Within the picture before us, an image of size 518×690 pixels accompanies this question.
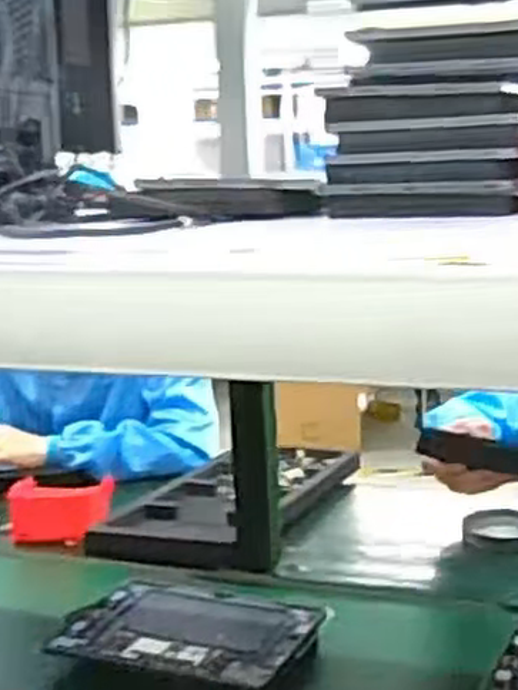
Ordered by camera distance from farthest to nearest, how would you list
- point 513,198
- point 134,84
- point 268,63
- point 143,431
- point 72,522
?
point 143,431, point 72,522, point 134,84, point 268,63, point 513,198

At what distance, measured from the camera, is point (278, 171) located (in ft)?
3.536

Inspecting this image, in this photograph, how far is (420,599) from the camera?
4.425 feet

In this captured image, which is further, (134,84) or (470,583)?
(470,583)

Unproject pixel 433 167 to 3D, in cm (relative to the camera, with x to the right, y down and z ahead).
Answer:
(14.3, -14.6, 76.0)

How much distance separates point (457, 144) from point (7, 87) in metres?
0.403

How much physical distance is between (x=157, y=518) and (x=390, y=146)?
28.98 inches

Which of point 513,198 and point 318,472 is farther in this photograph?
point 318,472

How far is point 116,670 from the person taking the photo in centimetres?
96.1

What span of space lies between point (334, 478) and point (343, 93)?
0.797 meters

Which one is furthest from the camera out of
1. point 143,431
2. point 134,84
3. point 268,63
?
point 143,431

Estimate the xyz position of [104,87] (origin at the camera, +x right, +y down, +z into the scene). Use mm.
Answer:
(-165, -277, 1012)

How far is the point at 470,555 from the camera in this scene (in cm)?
134.4

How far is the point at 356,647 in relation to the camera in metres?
1.355

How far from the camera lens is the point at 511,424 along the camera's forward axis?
4.367 feet

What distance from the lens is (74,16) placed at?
0.974 metres

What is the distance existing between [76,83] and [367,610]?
2.688 ft

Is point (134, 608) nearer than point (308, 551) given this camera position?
Yes

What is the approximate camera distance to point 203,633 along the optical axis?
39.32 inches

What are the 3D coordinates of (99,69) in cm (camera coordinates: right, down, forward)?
(-16.9, -29.3, 99.7)

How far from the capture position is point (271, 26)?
1.038 metres

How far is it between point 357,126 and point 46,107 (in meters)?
0.308

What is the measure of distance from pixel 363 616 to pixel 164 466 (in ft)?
1.330
